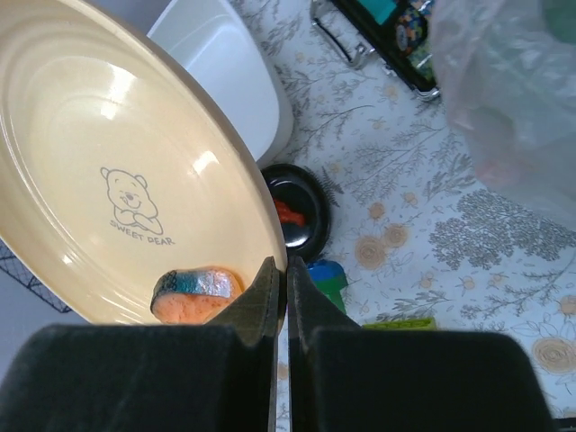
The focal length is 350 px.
Which of the point at (x=494, y=254) and the point at (x=46, y=69) is at the greater distance from the camera? Answer: the point at (x=494, y=254)
camera to the point at (x=319, y=150) distance pls Answer: approx. 485 mm
Does the camera see the point at (x=546, y=282) at a greater distance than the point at (x=553, y=74)? Answer: yep
If I'm looking through this camera, how far away is the point at (x=128, y=134)? Answer: approx. 153 mm
